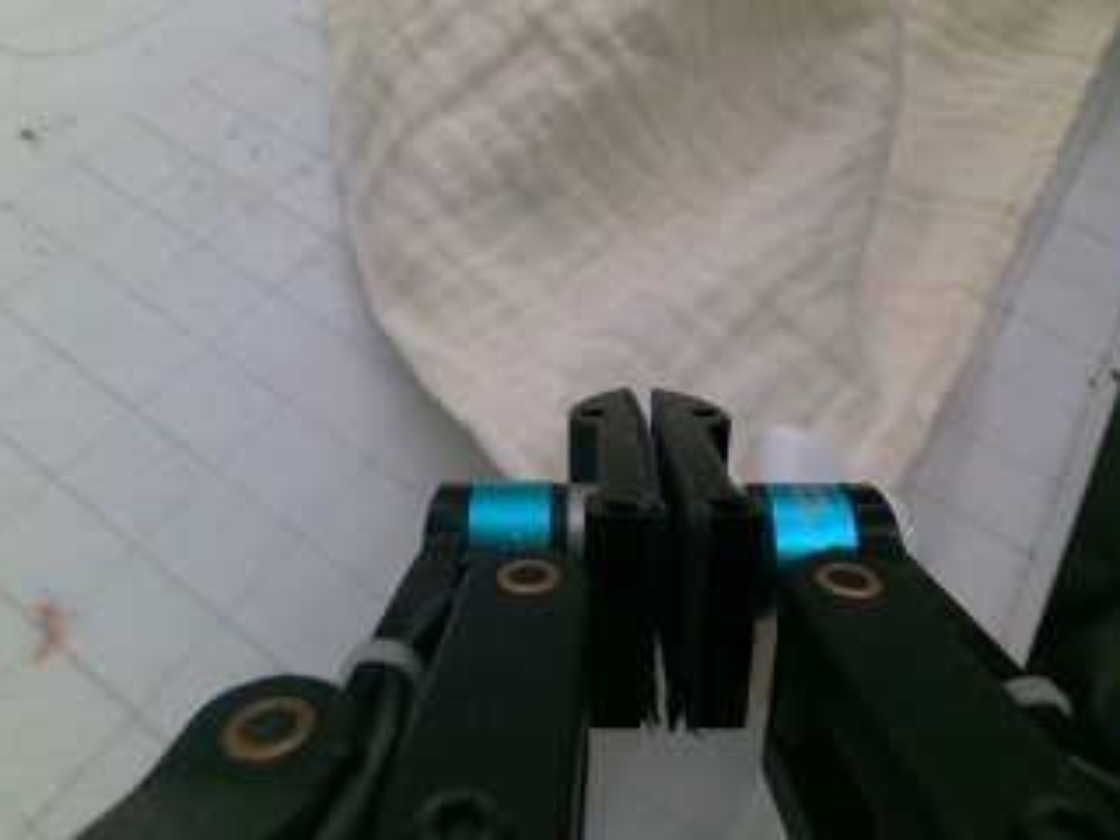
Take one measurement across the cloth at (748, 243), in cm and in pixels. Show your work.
True size ≈ 16.6 cm
Opposite edges: (355, 243), (1013, 243)
Apparent size = 1013 - 355 = 658 px
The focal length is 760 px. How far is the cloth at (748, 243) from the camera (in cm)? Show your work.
Depth = focal length · true size / apparent size = 760 · 16.6 / 658 = 19.2 cm
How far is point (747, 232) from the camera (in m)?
0.168
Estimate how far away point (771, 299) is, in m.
0.160
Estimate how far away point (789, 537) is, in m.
0.079
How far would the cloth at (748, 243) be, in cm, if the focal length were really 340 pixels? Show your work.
Depth = focal length · true size / apparent size = 340 · 16.6 / 658 = 8.6 cm
